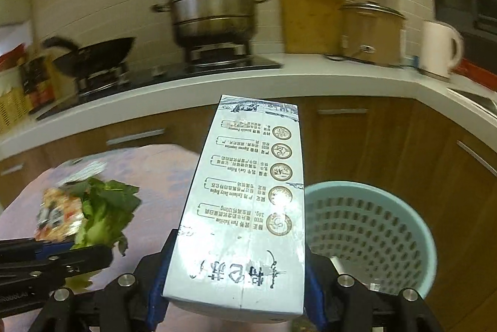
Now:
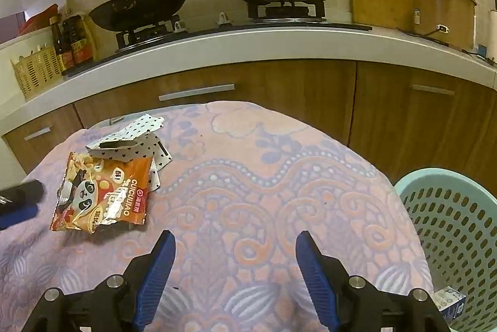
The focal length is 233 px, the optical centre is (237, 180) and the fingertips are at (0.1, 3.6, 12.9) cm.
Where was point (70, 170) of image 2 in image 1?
[46, 201]
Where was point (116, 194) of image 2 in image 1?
[77, 216]
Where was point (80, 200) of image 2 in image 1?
[53, 221]
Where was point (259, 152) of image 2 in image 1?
[170, 184]
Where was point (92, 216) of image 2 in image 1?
[62, 230]
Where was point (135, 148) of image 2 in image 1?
[88, 185]
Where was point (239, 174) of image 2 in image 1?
[155, 201]
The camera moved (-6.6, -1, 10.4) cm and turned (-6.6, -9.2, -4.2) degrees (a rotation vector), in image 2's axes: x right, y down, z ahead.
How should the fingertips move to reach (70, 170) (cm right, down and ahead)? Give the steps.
In image 1: (46, 201)
Lens distortion: too large to triangulate
Depth ≈ 19.0 cm
Right of the camera ≈ -16.8 cm
Down from the camera ≈ -1.0 cm
From the fingertips = (right, down, depth) - fingertips = (-16.8, -1.0, 19.0) - (0.1, 3.6, 12.9) = (-16.9, -4.6, 6.1) cm
Is that point where the fingertips would close? no
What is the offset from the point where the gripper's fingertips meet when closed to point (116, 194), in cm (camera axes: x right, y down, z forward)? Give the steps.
In image 1: (77, 216)
Lens distortion: too large to triangulate
Depth ≈ 19.0 cm
Right of the camera ≈ -11.0 cm
Down from the camera ≈ 1.2 cm
From the fingertips = (right, down, depth) - fingertips = (-11.0, 1.2, 19.0) - (0.1, 3.6, 12.9) = (-11.1, -2.4, 6.1) cm
Is that point where the fingertips would close? no
